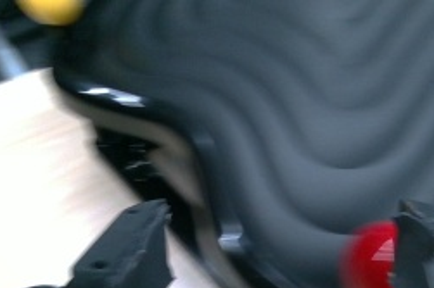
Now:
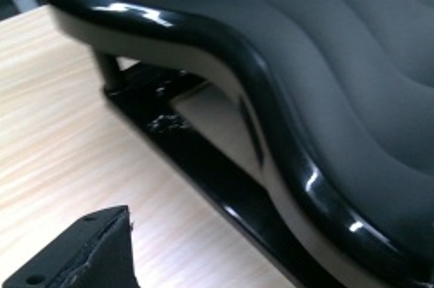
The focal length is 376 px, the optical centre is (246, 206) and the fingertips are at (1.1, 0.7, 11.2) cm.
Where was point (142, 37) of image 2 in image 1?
[122, 114]
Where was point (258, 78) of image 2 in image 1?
[209, 153]
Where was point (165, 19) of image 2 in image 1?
[137, 102]
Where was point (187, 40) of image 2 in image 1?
[155, 119]
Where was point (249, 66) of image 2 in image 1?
[202, 143]
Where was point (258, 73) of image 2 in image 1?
[209, 149]
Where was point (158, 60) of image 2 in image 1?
[134, 133]
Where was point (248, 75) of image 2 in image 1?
[201, 149]
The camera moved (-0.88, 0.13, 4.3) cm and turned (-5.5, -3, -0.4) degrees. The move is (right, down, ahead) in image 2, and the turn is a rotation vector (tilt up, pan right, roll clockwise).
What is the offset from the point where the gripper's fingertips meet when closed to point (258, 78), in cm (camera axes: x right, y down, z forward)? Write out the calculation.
Match in image 1: (209, 153)
Lens distortion: small
Corrected for the turn = (209, 153) rotated by (5.5, 3, 0.4) degrees = (229, 116)
Disparity in y = 116 - 78 = 38 px
Pixels from centre = 116 - 206 = -90 px
Depth = (focal length * move down - pixels from centre * move ahead) / disparity = (376 * 0.13 - (-90) * 4.3) / 38 = (48.88 - (-387)) / 38 = 435.88 / 38 = 11.5 cm
Right of the camera = (x - centre x) * depth / focal length = (258 - 246) * 11.5 / 376 = 0.4 cm
Down from the camera = (y - centre y) * depth / focal length = (78 - 206) * 11.5 / 376 = -3.9 cm
Offset = (right, down, depth) - fingertips = (0.4, -3.9, 11.5) - (1.1, 0.7, 11.2) = (-0.7, -4.6, 0.3) cm
Between the fingers? no
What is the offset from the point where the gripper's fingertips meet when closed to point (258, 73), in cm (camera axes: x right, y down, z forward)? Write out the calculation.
Match in image 1: (209, 149)
Lens distortion: small
Corrected for the turn = (209, 149) rotated by (5.5, 3, 0.4) degrees = (229, 112)
Disparity in y = 112 - 73 = 39 px
Pixels from centre = 112 - 206 = -94 px
Depth = (focal length * move down - pixels from centre * move ahead) / disparity = (376 * 0.13 - (-94) * 4.3) / 39 = (48.88 - (-404.2)) / 39 = 453.08 / 39 = 11.6 cm
Right of the camera = (x - centre x) * depth / focal length = (258 - 246) * 11.6 / 376 = 0.4 cm
Down from the camera = (y - centre y) * depth / focal length = (73 - 206) * 11.6 / 376 = -4.1 cm
Offset = (right, down, depth) - fingertips = (0.4, -4.1, 11.6) - (1.1, 0.7, 11.2) = (-0.7, -4.8, 0.4) cm
Between the fingers? no
